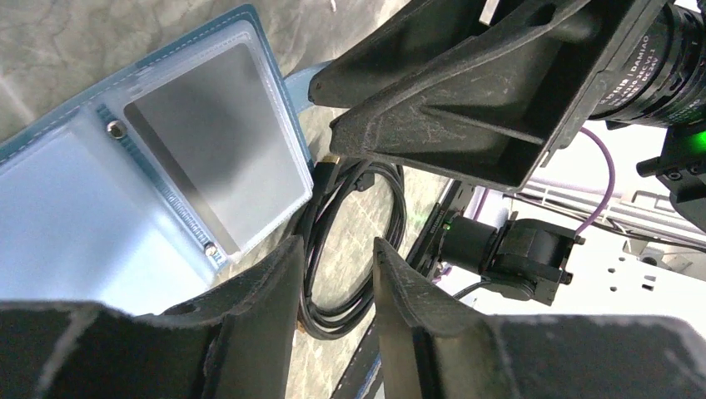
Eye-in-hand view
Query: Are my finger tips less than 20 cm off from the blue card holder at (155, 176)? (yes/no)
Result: Yes
